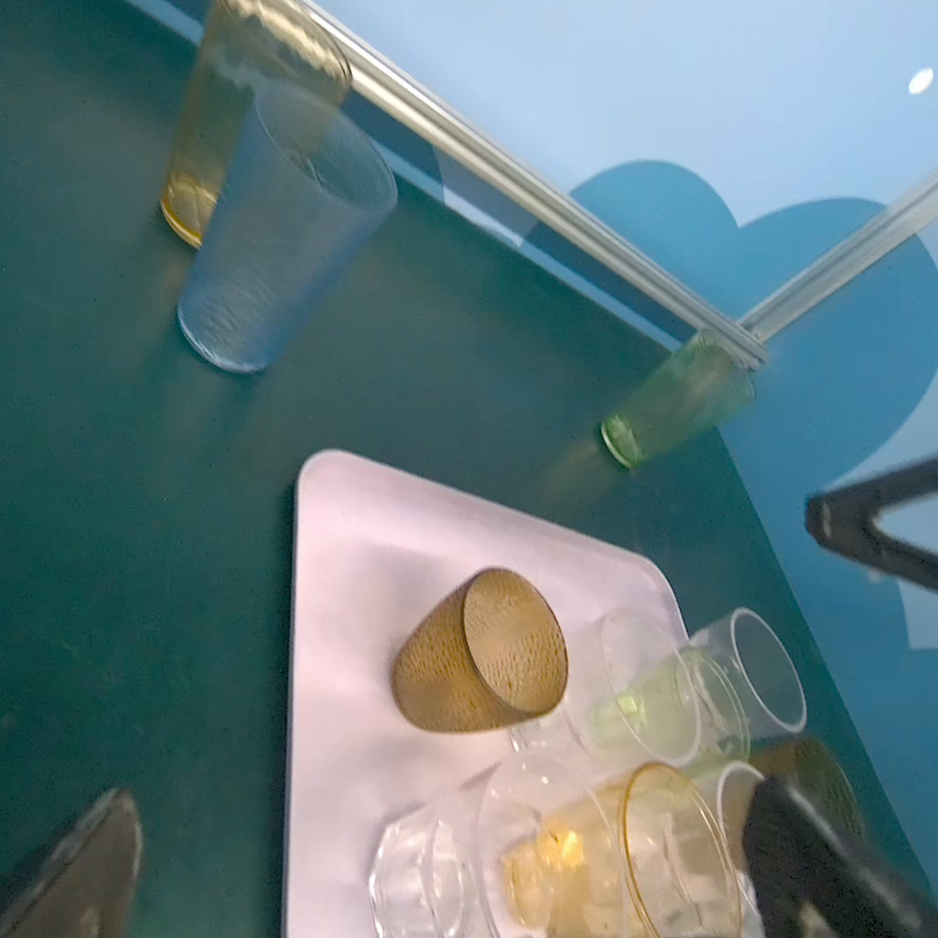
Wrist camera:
Would telling the robot to swing its gripper leftward in the camera frame send it away from it or toward it, with respect to the tall blue tumbler located at 306,199? Answer: toward it
Is the x-value of the tall blue tumbler located at 306,199 larger than that of the textured brown tumbler located at 481,664 in the image? Answer: no
